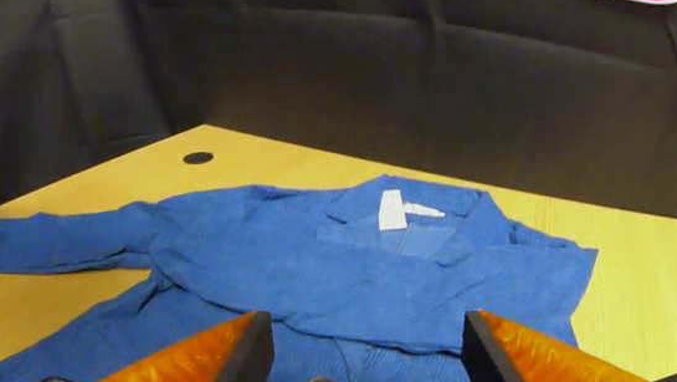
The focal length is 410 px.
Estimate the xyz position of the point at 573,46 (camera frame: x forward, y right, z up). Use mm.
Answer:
(389, 284, 191)

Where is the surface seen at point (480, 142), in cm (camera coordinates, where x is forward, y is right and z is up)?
(53.6, 20.1, 7.6)

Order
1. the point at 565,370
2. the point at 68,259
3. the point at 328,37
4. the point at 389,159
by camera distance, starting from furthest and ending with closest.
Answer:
the point at 389,159 > the point at 328,37 > the point at 68,259 > the point at 565,370

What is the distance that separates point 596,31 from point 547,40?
0.066m

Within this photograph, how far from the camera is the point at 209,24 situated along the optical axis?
2.114 feet

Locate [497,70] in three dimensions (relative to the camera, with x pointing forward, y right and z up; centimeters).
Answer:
(46.0, 20.5, 17.3)

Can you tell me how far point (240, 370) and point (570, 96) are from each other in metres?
0.494

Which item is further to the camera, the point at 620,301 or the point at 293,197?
the point at 293,197

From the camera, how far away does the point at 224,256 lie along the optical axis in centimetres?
38.8

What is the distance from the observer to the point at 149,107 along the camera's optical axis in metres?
0.811

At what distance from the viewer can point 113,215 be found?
1.475 ft

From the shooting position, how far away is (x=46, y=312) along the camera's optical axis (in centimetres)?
29.2

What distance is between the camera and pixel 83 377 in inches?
8.82

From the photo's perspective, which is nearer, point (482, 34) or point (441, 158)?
point (482, 34)

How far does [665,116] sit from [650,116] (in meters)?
0.022

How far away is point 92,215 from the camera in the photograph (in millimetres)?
452

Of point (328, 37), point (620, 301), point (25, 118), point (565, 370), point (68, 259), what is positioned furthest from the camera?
point (25, 118)

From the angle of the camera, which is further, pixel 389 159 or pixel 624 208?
pixel 389 159

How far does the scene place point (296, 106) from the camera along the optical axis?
66.4cm

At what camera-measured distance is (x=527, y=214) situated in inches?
18.90

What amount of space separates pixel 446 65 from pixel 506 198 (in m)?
0.226

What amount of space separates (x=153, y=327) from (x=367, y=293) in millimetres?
191

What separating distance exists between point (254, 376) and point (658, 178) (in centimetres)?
56.0
